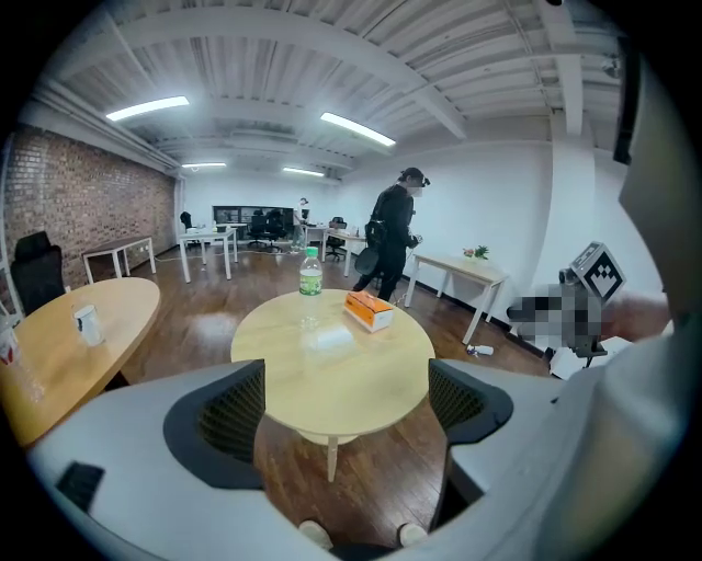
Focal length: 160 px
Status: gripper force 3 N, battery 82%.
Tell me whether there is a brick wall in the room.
Yes, there is a brick wall on the left side of the room.
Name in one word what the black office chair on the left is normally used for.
Sitting
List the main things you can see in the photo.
I can see a round table, a bottle with a green cap, an orange and white box, a white cup, several desks, office chairs, a plant, and a person in dark clothes.
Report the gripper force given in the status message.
The gripper force is 3 N.
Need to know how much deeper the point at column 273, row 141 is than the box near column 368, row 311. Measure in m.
2.26 meters, approximately.
